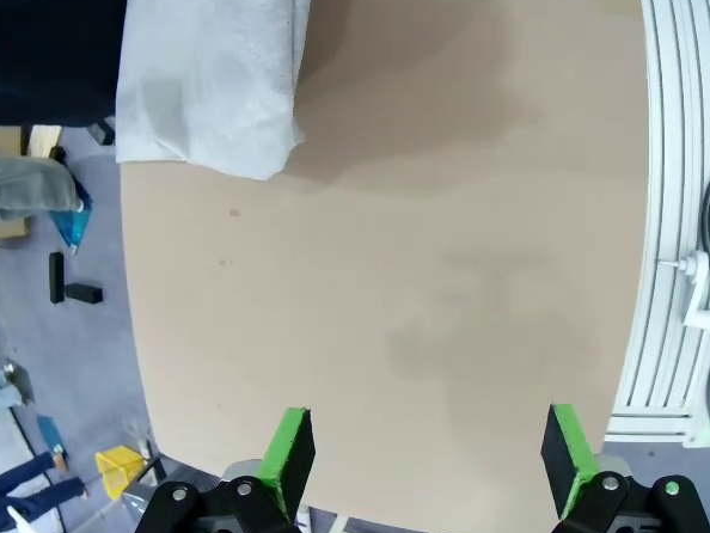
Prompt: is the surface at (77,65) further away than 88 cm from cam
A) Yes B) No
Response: B

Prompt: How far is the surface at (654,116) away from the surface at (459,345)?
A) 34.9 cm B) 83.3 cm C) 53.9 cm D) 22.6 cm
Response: A

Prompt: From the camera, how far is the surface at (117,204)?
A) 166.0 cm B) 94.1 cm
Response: A

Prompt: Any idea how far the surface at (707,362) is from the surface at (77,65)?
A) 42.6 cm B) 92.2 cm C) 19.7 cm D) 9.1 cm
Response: B

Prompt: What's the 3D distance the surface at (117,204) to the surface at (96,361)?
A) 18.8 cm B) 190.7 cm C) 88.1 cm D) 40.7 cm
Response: C

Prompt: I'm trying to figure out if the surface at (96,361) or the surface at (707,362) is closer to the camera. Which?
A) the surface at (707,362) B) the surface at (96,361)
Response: A

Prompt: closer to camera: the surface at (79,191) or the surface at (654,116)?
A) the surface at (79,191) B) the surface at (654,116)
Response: B

